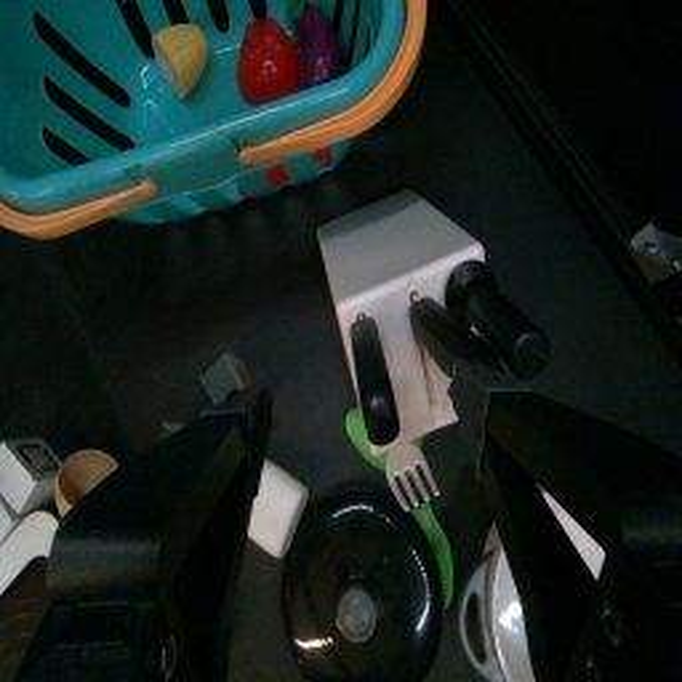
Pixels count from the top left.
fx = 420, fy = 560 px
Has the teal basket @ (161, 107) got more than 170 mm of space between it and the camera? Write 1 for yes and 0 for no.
1

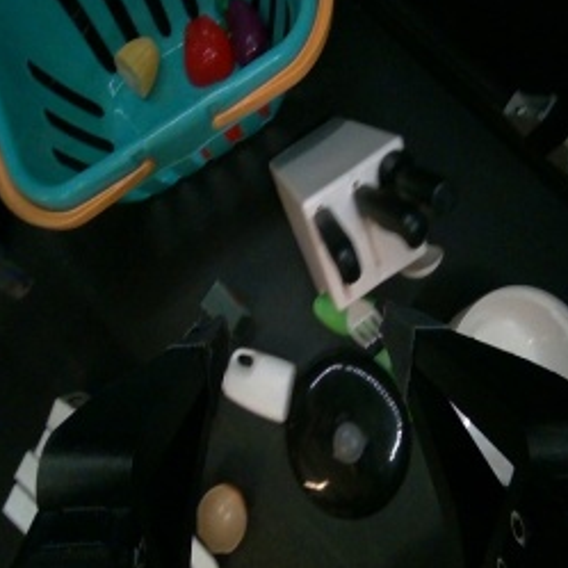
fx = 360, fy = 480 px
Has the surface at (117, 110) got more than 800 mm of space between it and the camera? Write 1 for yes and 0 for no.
0

